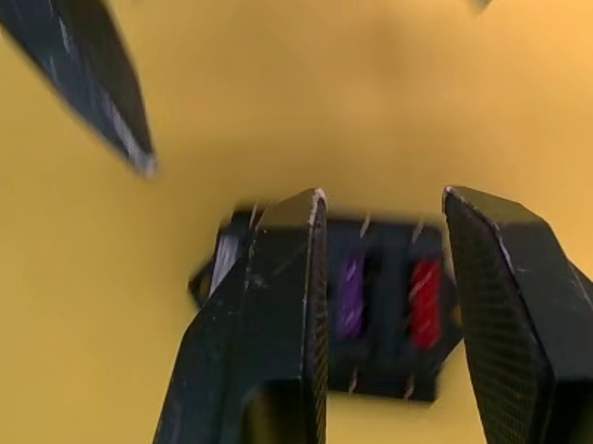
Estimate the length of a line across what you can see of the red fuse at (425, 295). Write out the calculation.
Physical span ~ 2.5 cm
Opposite edges: (425, 261), (425, 348)
Span in pixels = 348 - 261 = 87 px
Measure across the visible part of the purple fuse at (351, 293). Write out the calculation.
Physical span ~ 2.3 cm
Opposite edges: (349, 338), (353, 258)
Span in pixels = sqrt((353 - 349)**2 + (338 - 258)**2) = 80 px
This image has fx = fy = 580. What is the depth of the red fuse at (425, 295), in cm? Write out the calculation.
Distance from the camera = focal length * physical span / span in pixels = 580 * 2.5 / 87 = 16.7 cm
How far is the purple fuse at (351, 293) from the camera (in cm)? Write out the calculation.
Distance from the camera = focal length * physical span / span in pixels = 580 * 2.3 / 80 = 16.7 cm
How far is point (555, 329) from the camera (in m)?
0.062
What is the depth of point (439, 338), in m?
0.164
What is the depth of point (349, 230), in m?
0.180
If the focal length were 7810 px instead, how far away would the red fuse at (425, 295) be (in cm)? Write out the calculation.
Distance from the camera = focal length * physical span / span in pixels = 7810 * 2.5 / 87 = 224.4 cm
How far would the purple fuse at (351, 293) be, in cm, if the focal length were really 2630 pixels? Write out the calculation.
Distance from the camera = focal length * physical span / span in pixels = 2630 * 2.3 / 80 = 75.6 cm
